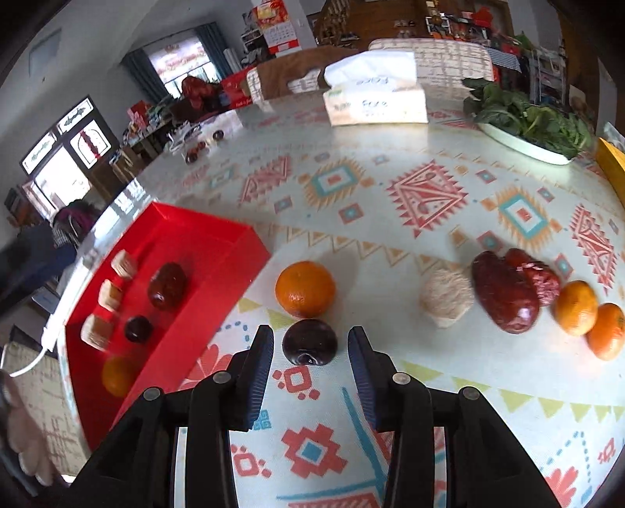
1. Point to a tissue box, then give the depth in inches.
column 372, row 97, 9.7 inches
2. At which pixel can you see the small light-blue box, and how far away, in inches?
Not in this picture
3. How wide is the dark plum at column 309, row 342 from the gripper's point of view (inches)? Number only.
1.1
